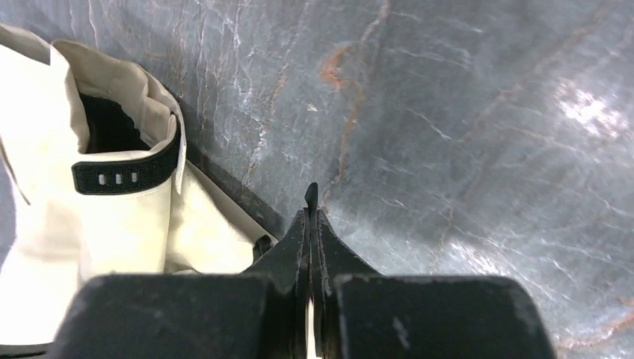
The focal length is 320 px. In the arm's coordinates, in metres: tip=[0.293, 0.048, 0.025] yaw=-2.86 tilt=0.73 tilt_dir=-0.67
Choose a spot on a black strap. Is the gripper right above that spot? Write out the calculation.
Black strap: at (115, 177)
Spot straight below the gripper: (329, 203)
Error right in the picture ≈ -0.079 m
Error up in the picture ≈ 0.019 m
Picture right, in the arm's axes = (cos(yaw), sin(yaw)) = (cos(-2.86), sin(-2.86)) = (-0.961, -0.278)
Picture up, in the arm's axes = (-sin(yaw), cos(yaw)) = (0.278, -0.961)
Move = error right × picture right + error up × picture up = -0.079 × (-0.961, -0.278) + 0.019 × (0.278, -0.961) = (0.081, 0.004) m
Target = tip + move = (0.293, 0.048) + (0.081, 0.004) = (0.374, 0.052) m
Distance to move = √(0.081² + 0.004²) = 0.081 m
Lined up (within 0.02 m)? 0.081 ≥ 0.02, so no
